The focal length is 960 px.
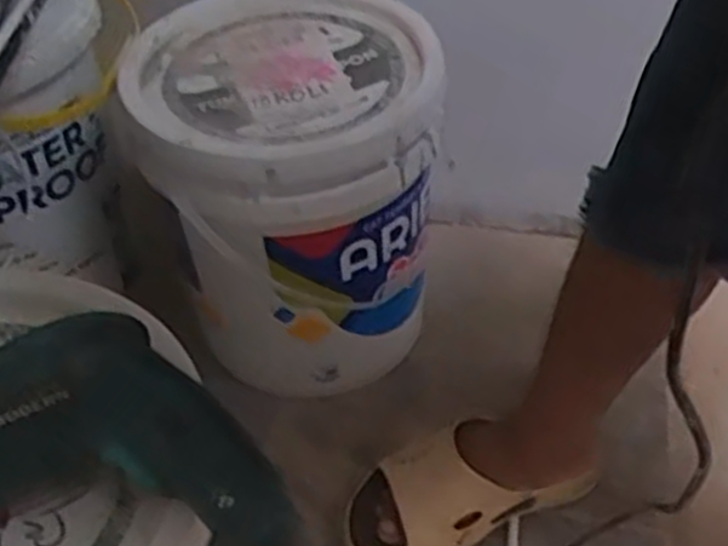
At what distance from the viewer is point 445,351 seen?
1.105 meters

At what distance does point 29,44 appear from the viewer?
85.9 centimetres

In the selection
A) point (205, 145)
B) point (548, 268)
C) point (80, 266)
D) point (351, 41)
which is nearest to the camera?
point (205, 145)

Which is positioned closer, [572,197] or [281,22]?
[281,22]

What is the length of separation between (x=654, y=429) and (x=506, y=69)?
44.2 cm

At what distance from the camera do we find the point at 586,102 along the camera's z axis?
47.12 inches

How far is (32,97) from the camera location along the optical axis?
2.892 ft

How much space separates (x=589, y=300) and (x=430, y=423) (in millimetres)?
345

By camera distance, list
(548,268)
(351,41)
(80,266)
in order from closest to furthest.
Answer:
(351,41) < (80,266) < (548,268)

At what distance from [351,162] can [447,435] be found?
0.902ft

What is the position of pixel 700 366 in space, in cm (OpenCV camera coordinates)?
(35.9, 9.9, 101.5)

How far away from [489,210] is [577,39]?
0.239m

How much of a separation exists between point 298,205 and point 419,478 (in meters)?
0.276

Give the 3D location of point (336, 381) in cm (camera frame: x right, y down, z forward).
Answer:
(-2.9, 11.4, 100.6)

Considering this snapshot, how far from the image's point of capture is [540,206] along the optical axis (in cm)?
118.2

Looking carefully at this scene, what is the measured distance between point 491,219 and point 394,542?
43.6cm

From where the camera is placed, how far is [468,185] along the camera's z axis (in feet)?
3.666

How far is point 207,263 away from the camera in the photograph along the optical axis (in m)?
0.949

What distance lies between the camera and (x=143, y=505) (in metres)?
0.517

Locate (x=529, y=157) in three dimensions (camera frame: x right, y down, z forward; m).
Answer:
(0.202, -0.140, 1.162)

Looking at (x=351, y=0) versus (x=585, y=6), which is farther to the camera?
(x=585, y=6)

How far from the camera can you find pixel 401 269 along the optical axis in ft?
3.134

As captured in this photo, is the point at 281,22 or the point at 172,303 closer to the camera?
the point at 281,22
